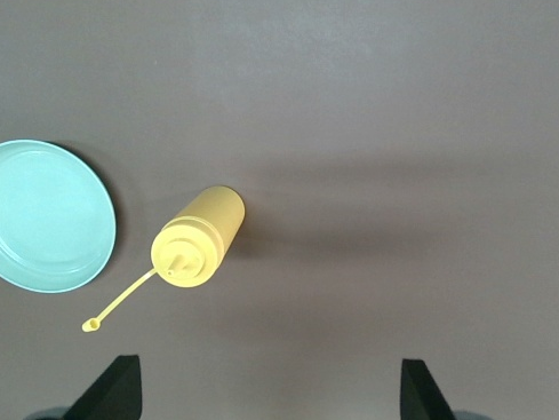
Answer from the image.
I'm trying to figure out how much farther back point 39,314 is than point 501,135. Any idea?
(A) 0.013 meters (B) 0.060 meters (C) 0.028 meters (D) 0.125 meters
(D)
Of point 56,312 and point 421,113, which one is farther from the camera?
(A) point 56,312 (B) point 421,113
(A)
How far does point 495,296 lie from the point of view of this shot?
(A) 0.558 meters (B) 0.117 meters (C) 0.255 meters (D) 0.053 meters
(A)
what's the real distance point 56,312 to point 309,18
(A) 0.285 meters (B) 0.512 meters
(B)
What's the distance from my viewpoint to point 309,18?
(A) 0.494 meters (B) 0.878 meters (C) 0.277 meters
(A)
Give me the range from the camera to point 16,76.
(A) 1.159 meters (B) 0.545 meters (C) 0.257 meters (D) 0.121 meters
(B)
